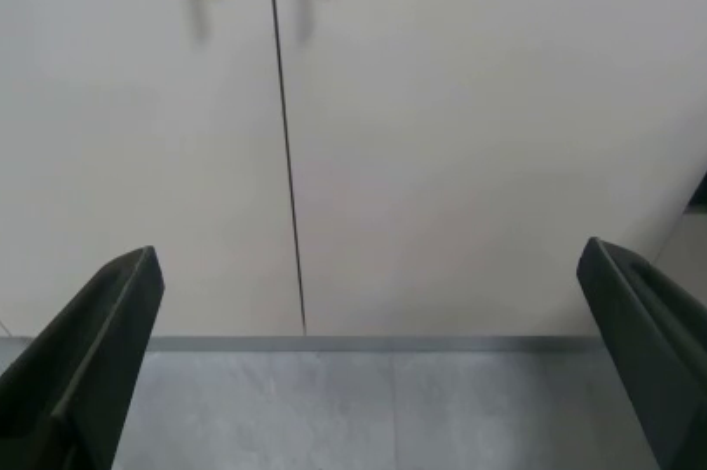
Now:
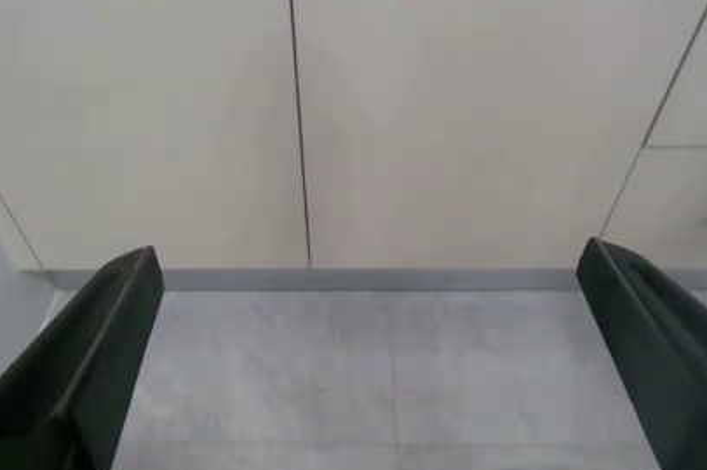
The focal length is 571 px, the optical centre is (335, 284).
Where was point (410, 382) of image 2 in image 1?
[416, 460]
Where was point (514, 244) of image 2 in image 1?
[532, 312]
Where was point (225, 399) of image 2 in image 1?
out of view
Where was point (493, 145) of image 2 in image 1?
[512, 214]
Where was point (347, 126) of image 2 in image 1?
[345, 195]
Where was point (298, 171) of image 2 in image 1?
[290, 241]
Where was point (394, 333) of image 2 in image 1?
[398, 402]
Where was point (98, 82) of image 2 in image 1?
[57, 150]
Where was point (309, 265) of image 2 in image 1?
[303, 332]
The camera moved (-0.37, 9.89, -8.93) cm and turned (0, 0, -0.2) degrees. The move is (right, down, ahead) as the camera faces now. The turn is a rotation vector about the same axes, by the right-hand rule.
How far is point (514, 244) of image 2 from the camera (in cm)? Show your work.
Match in image 1: (532, 312)
Lens distortion: small
Without the rotation = (532, 312) rotated by (0, 0, 0.2) degrees = (532, 313)
Disparity in y = 313 - 244 = 69 px
Pixels from centre = 313 - 284 = 29 px
Depth = (focal length * move down - pixels from centre * move ahead) / disparity = (571 * 9.89 - 29 * (-8.93)) / 69 = (5647.19 - (-258.97)) / 69 = 5906.16 / 69 = 85.6 cm
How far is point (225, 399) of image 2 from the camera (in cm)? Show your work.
Match in image 1: out of view, so can't triangulate
Depth by eye ≈ 89.6 cm
